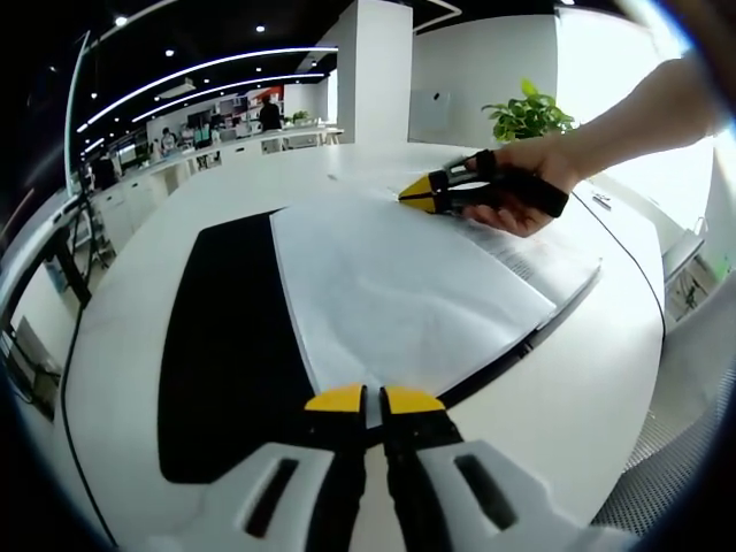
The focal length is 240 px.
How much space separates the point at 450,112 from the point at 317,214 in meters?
3.303

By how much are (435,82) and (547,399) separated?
382.4 centimetres

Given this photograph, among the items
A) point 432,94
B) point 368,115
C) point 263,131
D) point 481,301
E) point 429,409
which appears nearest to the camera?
point 429,409

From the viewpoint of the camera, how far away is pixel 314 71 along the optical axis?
4.804 m

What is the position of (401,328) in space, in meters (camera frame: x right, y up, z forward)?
(0.020, -0.034, 0.155)

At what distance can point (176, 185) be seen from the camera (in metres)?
2.080

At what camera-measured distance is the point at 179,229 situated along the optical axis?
300 mm

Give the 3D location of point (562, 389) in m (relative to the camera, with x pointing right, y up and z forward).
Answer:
(0.129, -0.076, 0.112)

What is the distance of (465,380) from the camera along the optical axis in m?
0.128

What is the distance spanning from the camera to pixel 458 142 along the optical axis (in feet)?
8.816

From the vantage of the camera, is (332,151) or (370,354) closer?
(370,354)

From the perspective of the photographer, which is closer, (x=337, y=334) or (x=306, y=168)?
(x=337, y=334)

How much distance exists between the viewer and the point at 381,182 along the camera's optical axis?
1.440 feet

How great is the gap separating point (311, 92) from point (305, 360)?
24.596 ft

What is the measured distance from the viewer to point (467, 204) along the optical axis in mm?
262

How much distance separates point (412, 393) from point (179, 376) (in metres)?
0.150

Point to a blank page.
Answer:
(403,289)

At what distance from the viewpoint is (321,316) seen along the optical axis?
0.165 meters
